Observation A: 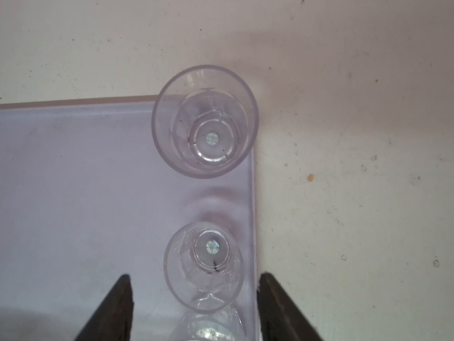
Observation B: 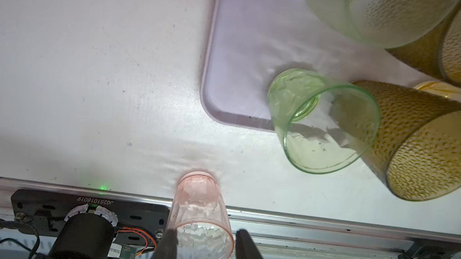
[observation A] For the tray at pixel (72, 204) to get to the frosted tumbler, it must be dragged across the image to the right.
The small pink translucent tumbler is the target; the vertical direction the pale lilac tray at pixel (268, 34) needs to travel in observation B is down.
